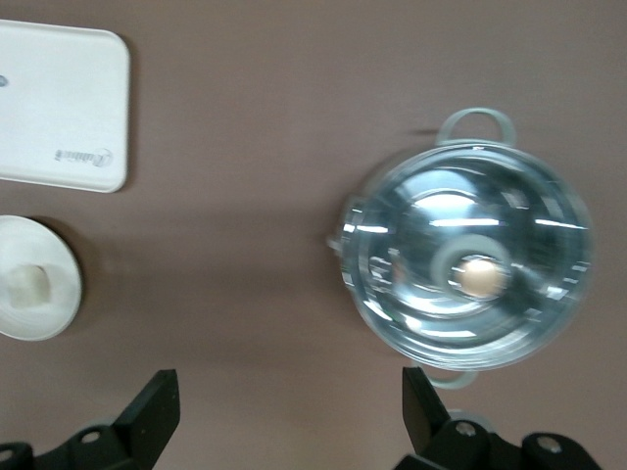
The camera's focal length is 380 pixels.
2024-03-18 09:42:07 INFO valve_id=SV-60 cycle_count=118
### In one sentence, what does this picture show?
It shows a top-down view of a pot with a see-through lid and two white items on a brownish surface, with black gripper fingers at the bottom edge.

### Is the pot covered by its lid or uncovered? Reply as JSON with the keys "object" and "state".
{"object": "pot", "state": "covered"}

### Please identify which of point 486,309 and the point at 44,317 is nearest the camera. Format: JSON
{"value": "point 486,309"}

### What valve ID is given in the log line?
SV-60

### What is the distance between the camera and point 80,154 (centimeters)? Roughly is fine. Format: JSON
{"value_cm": 54}

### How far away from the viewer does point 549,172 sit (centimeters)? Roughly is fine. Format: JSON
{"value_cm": 38}

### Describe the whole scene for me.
A plain brownish surface is seen from above, with a round pot under a clear lid on the right. On the left, a white board-like item with rounded corners and a round white object with a pale knob are both cut off by the edge of the photo. Two black gripper fingers reach in from the bottom.

